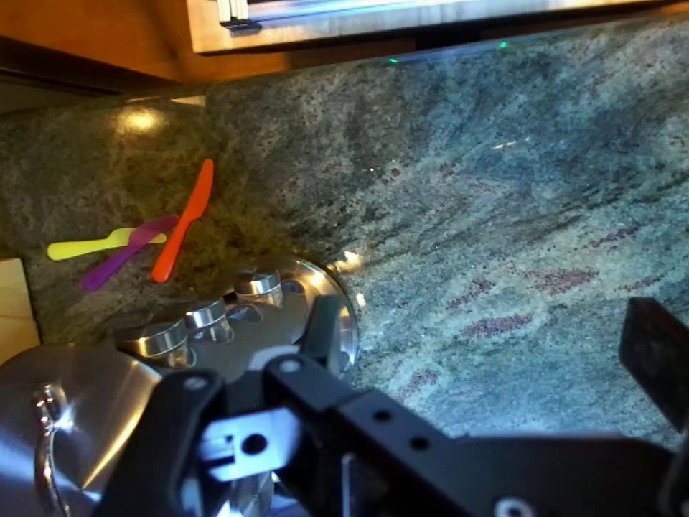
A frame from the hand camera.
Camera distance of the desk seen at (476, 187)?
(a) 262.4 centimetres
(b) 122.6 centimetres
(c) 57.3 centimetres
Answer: (c) 57.3 centimetres
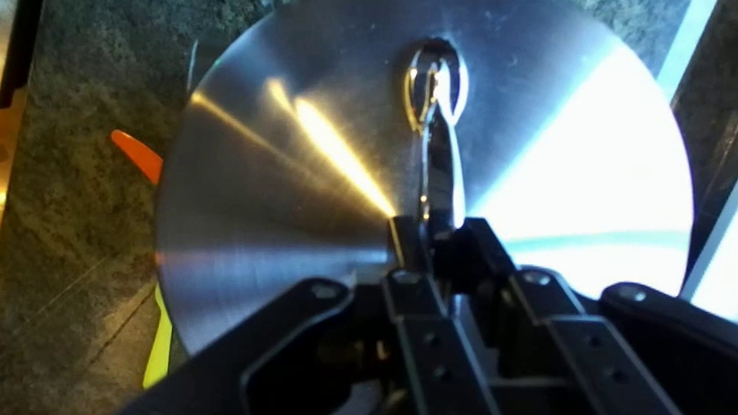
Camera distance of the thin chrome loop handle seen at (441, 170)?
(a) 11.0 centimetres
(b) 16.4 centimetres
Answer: (b) 16.4 centimetres
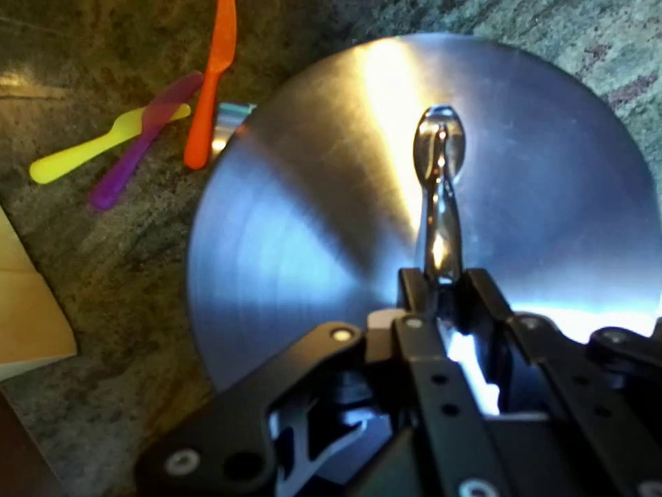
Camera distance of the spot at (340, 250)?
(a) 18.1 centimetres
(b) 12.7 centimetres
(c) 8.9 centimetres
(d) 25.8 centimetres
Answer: (a) 18.1 centimetres
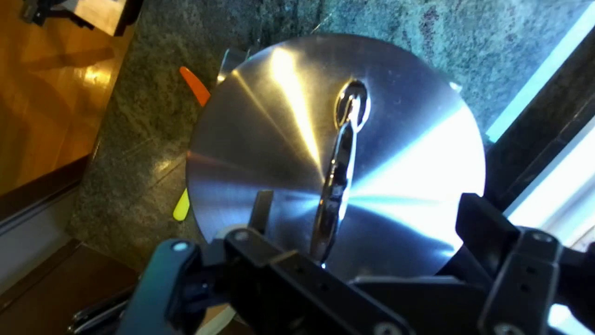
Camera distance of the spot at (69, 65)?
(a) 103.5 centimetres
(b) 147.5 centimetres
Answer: (b) 147.5 centimetres
